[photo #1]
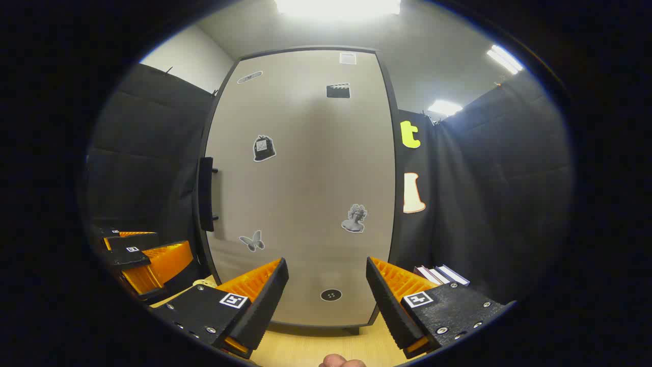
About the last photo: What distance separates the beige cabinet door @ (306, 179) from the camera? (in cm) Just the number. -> 26.3
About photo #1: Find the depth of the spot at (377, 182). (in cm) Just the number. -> 26.3
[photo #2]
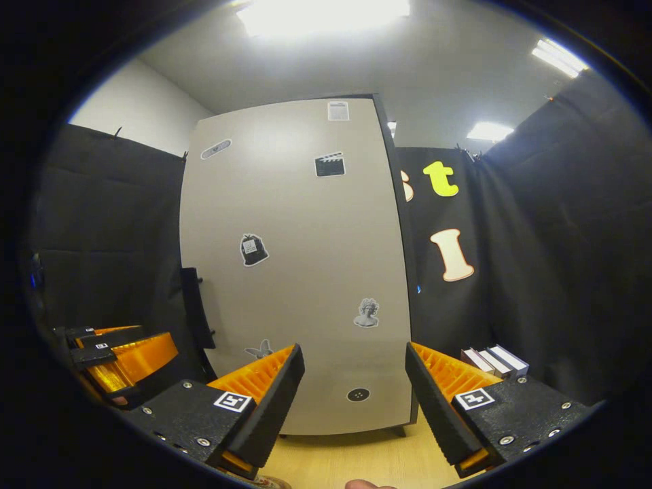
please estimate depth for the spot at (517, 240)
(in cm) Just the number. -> 73.0
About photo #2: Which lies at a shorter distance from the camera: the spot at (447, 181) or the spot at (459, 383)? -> spot at (459, 383)
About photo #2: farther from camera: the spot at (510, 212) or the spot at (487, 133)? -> spot at (487, 133)
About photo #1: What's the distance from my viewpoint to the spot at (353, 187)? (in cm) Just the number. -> 26.3
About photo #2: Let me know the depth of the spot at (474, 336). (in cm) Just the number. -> 75.7
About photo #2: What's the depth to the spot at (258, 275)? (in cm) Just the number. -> 31.3
